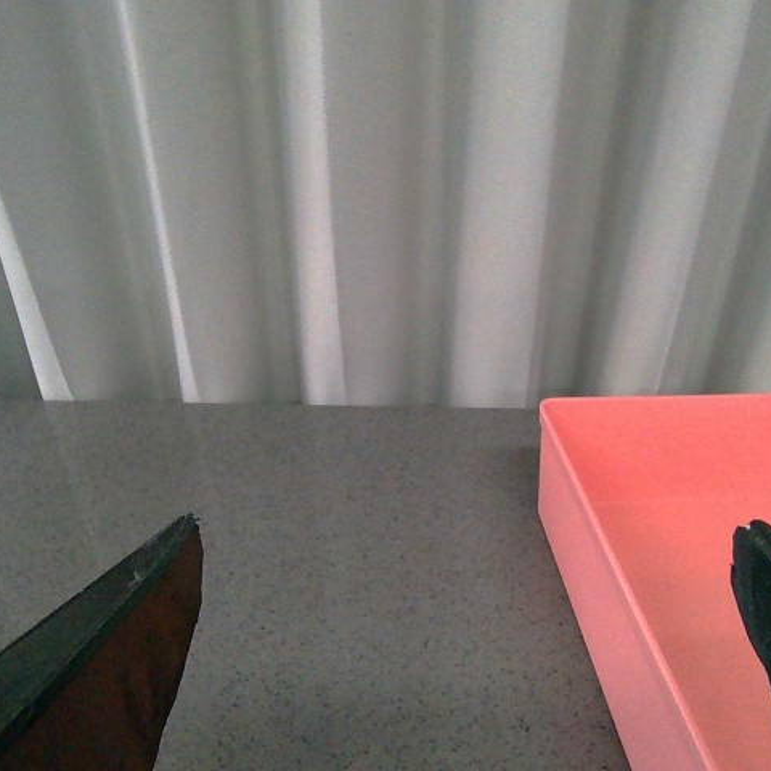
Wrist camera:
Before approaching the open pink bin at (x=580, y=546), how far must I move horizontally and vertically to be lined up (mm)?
Right: 107mm / down: 226mm

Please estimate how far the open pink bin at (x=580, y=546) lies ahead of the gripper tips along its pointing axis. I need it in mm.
235mm

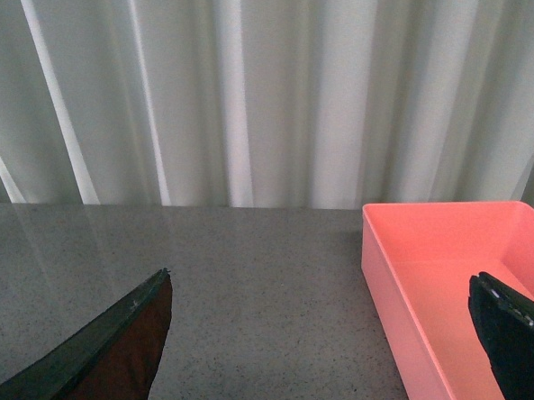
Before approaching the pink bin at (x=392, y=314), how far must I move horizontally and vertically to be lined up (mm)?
Right: 110mm / down: 237mm

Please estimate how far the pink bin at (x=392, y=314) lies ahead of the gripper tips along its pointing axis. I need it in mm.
203mm

